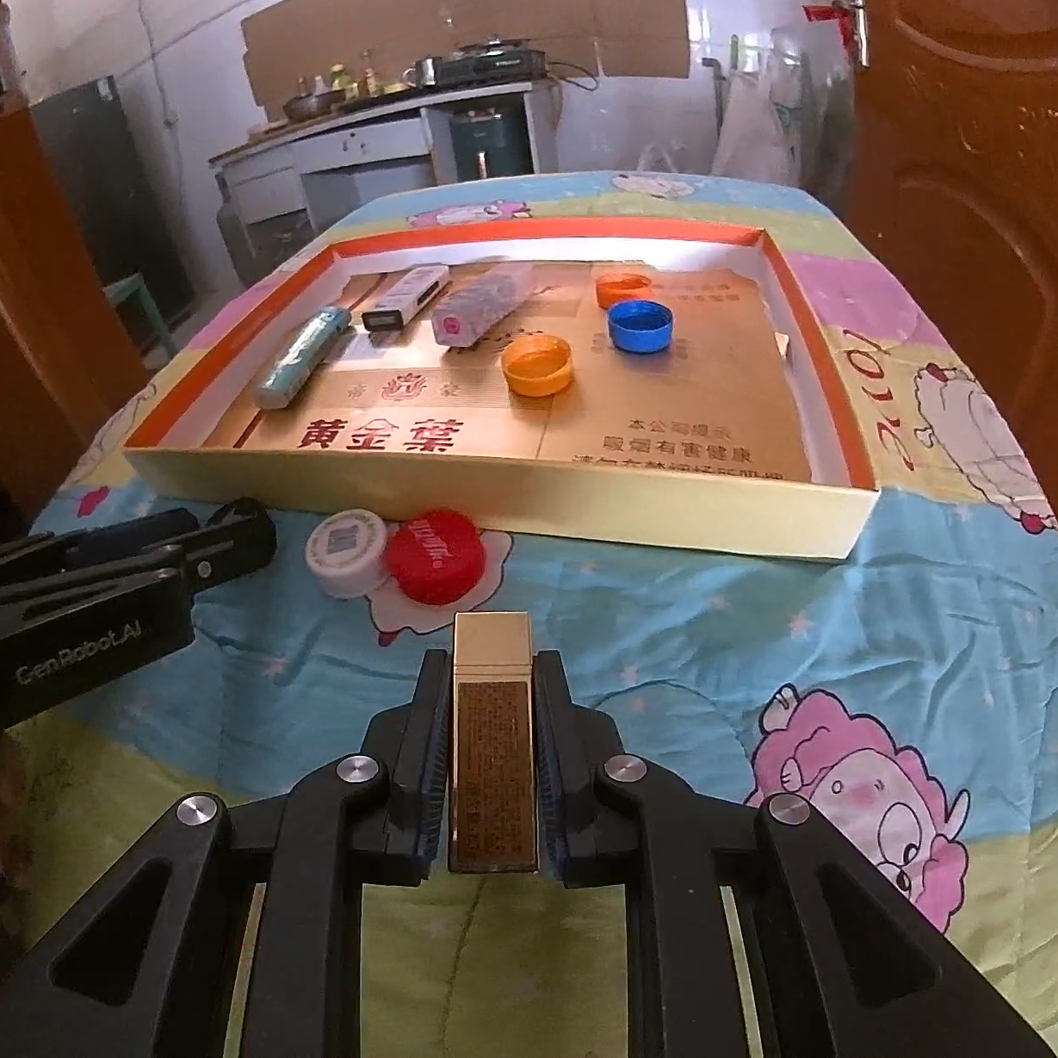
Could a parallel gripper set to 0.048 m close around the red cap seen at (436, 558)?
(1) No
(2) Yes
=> (2) Yes
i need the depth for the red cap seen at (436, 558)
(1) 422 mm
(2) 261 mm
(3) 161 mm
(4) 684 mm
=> (3) 161 mm
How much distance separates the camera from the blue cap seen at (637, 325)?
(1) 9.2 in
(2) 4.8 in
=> (1) 9.2 in
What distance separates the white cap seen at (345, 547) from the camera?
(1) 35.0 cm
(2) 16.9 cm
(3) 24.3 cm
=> (2) 16.9 cm
